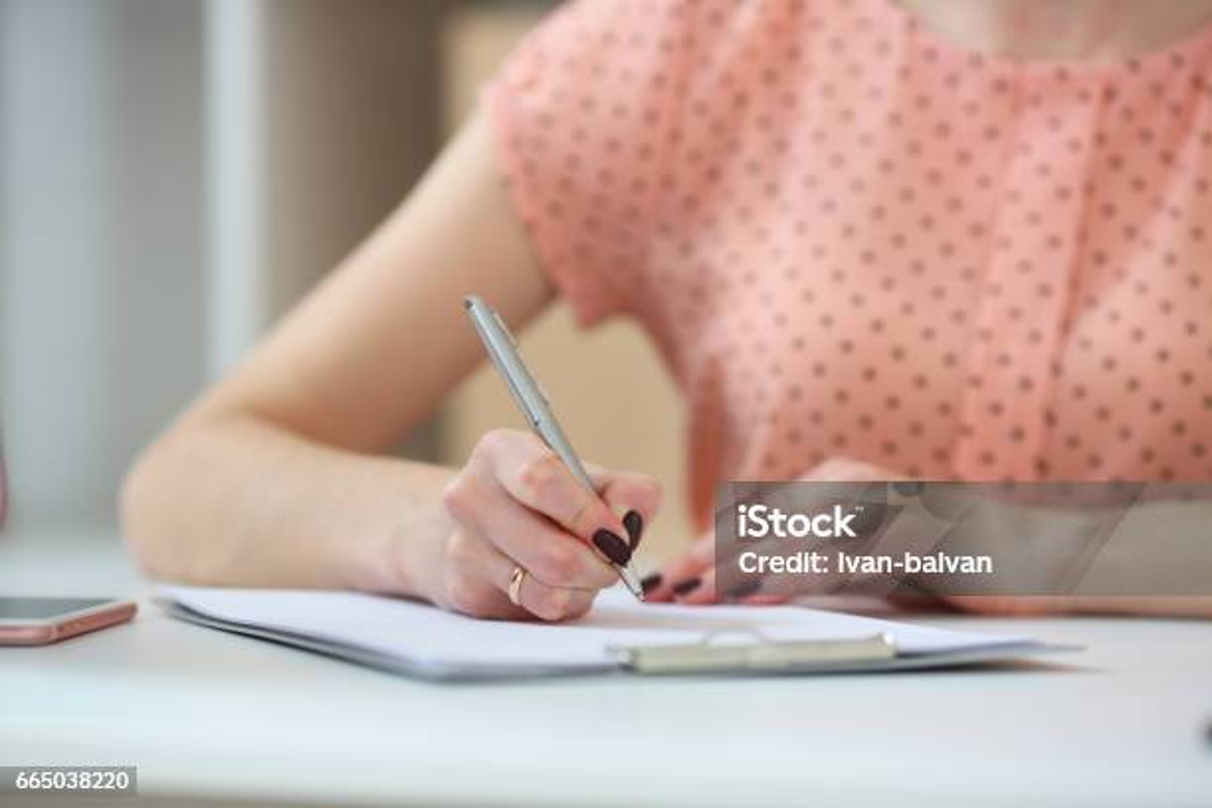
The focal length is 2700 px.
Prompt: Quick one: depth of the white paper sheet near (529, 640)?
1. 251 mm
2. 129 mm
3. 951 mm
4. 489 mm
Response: 3

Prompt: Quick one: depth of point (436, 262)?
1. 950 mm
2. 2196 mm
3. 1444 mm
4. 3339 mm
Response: 3

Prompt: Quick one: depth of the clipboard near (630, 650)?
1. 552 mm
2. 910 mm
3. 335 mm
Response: 2

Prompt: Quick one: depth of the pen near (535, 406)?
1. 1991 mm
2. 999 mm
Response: 2

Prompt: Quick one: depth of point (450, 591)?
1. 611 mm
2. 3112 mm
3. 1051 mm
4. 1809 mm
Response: 3

